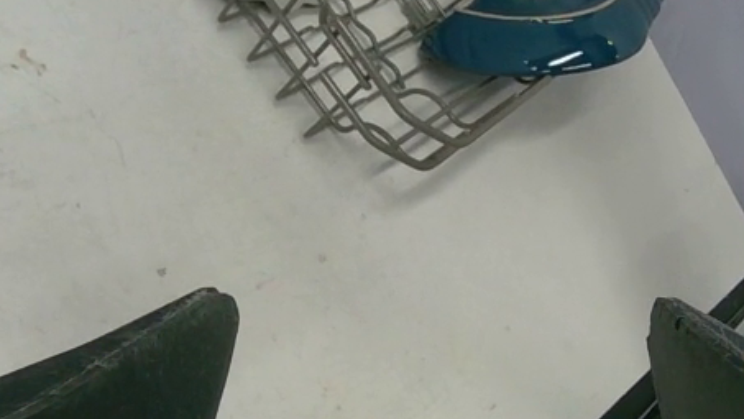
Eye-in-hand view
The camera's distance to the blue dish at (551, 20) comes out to 19.3in.
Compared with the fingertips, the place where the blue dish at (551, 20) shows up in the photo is higher.
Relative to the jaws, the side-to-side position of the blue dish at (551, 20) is 2.4in to the right.
